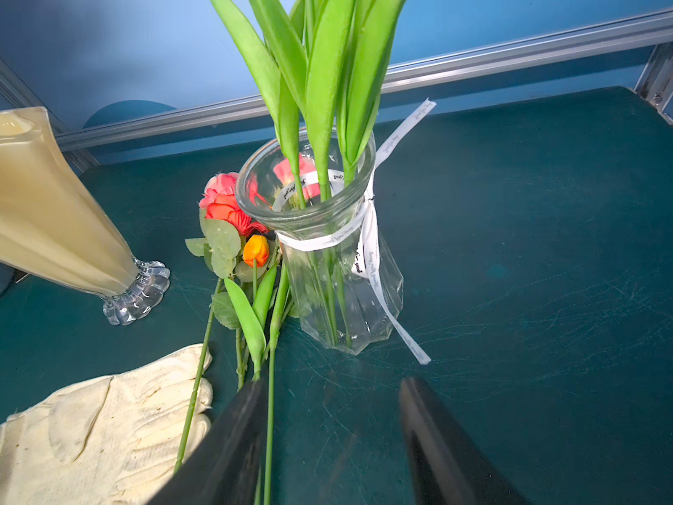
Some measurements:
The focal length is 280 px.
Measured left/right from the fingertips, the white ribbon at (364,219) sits 1.0 inches right.
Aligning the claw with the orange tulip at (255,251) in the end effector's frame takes 3.8 inches left and 3.6 inches down.
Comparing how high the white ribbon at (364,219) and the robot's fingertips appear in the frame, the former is higher.
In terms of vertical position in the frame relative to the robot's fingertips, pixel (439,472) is further down.
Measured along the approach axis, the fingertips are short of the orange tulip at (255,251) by 10.4 inches.
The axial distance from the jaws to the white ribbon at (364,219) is 4.8 inches.
